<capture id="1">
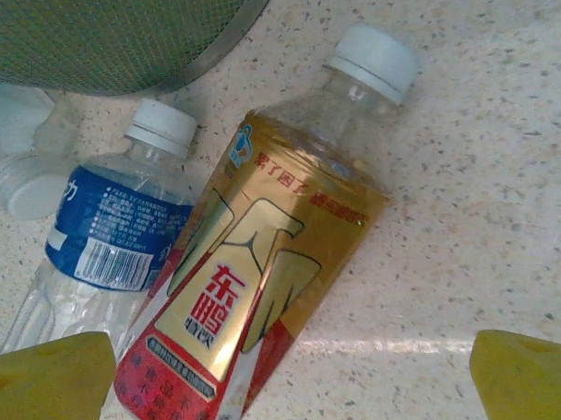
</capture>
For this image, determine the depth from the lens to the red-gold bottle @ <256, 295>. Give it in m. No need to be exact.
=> 0.12 meters
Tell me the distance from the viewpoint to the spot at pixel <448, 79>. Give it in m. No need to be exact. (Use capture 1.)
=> 0.15 meters
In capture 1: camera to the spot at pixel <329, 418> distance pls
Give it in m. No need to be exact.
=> 0.19 meters
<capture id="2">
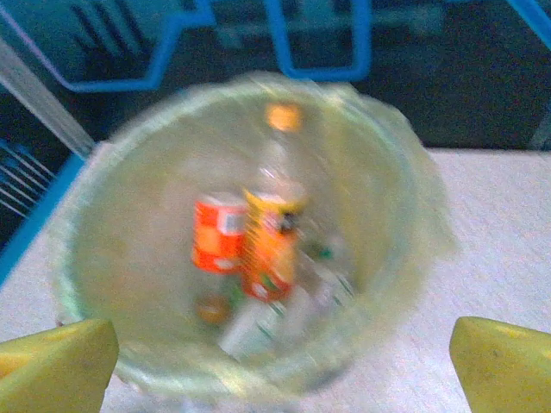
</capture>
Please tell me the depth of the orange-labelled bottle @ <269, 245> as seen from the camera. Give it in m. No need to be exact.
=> 0.34 meters
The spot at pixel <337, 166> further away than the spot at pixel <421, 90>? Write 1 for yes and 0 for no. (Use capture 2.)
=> 0
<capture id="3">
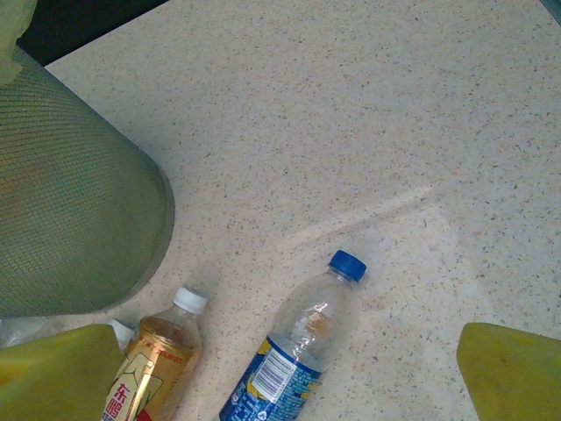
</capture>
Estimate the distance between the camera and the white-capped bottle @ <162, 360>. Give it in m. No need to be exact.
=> 0.29 meters
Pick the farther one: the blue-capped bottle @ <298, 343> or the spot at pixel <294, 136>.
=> the spot at pixel <294, 136>
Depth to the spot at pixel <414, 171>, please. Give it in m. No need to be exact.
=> 0.34 meters
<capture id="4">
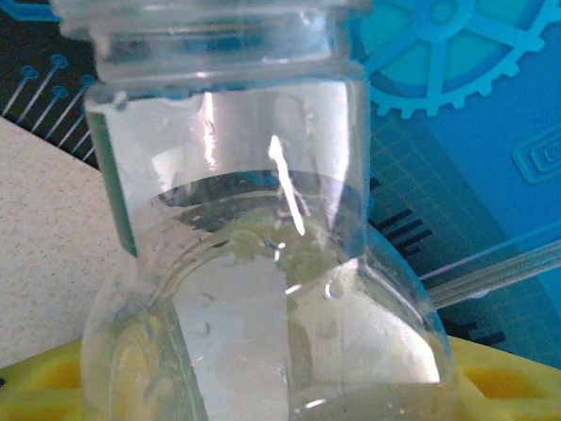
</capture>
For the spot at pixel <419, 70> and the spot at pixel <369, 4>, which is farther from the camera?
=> the spot at pixel <419, 70>
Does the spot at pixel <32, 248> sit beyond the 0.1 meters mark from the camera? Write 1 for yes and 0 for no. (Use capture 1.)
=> 1
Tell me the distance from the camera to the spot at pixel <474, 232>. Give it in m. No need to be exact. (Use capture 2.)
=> 0.48 meters
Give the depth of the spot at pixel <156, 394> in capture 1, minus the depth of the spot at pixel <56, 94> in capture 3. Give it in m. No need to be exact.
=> -0.11 meters
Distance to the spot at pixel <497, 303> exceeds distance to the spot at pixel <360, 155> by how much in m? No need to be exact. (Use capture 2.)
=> 0.13 meters
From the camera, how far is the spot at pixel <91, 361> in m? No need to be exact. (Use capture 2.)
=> 0.08 meters
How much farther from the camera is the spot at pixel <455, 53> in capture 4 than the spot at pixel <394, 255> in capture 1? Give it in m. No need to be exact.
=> 0.29 meters
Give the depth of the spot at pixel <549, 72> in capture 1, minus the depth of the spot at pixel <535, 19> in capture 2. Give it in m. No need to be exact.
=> -0.25 meters
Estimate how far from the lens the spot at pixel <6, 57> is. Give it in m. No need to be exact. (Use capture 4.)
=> 0.43 meters
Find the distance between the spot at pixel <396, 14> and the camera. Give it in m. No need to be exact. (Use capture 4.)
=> 0.42 meters
